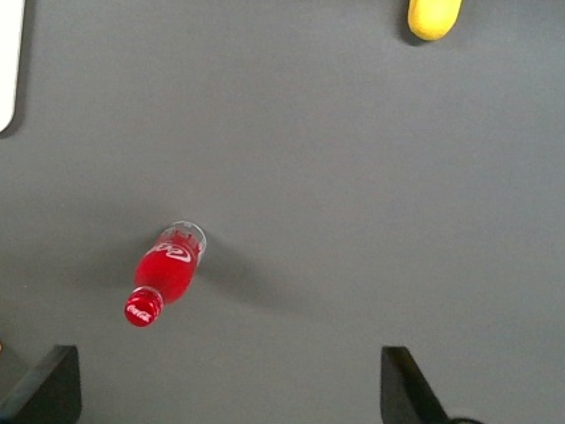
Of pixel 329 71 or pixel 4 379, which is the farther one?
pixel 4 379

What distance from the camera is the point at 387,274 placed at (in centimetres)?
62.0

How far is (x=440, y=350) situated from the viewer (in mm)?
645

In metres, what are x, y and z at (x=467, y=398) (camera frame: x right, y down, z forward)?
(0.229, 0.231, 0.661)

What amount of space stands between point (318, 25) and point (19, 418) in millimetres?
516

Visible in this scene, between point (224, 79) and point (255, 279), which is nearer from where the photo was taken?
point (224, 79)

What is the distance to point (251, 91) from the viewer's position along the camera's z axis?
56.4 centimetres

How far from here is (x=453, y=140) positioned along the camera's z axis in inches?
23.02

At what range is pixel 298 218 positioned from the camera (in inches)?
23.64

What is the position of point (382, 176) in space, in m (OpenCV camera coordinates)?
(0.113, -0.042, 0.592)

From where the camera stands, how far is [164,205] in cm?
59.2

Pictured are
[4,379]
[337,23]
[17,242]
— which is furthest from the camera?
[4,379]

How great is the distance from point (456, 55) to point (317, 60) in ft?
0.50

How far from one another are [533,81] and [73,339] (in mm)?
619

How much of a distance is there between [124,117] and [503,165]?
1.425ft

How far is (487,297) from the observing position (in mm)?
630

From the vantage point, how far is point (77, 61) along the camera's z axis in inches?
21.66

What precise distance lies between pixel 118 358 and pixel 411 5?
1.740ft

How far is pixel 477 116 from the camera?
57.9cm

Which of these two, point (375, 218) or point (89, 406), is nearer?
point (375, 218)

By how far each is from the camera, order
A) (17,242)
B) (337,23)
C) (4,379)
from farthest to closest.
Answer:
1. (4,379)
2. (17,242)
3. (337,23)

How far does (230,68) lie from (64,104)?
0.633 ft

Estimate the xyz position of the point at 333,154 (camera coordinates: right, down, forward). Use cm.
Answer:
(5.7, -6.6, 58.4)
